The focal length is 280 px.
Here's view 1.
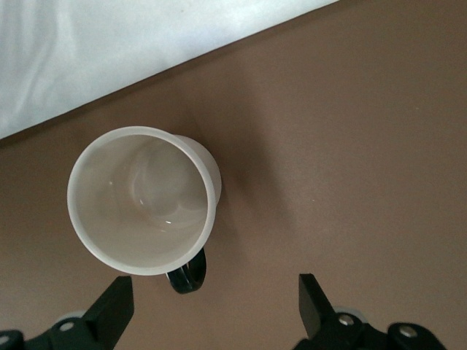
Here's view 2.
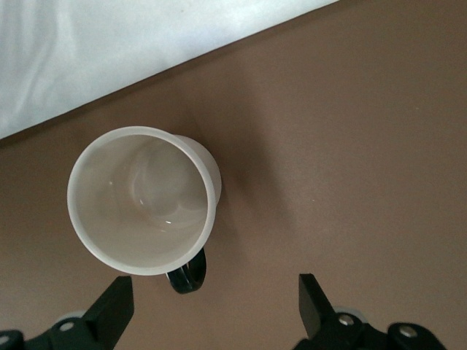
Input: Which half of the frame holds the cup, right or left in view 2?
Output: left
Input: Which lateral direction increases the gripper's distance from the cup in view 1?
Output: right
